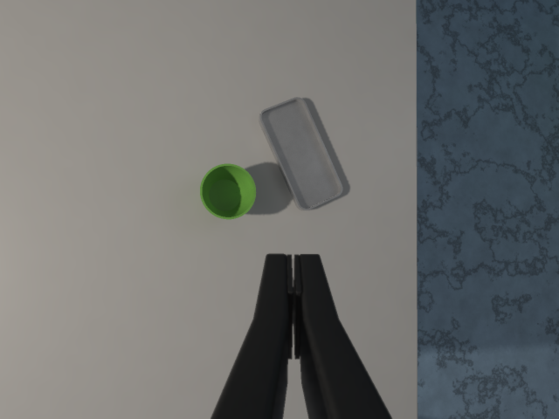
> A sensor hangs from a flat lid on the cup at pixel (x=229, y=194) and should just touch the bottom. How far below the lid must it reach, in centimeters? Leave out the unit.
3.7
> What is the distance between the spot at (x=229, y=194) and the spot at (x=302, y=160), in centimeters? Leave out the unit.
9.4
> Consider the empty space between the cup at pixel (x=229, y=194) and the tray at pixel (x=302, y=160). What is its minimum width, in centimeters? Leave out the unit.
4.7
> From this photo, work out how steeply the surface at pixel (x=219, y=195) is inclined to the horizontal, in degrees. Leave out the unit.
0
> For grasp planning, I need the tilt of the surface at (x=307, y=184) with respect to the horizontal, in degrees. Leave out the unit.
0
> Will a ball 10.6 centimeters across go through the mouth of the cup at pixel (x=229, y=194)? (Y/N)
N
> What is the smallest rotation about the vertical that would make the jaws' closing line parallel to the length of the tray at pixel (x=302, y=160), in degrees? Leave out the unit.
65
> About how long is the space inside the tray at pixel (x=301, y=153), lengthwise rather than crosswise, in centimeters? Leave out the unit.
11.9
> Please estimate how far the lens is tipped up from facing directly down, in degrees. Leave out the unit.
13
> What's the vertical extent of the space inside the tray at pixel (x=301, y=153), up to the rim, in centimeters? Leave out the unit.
0.8
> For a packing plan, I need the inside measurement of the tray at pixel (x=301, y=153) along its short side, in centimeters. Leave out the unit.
5.4
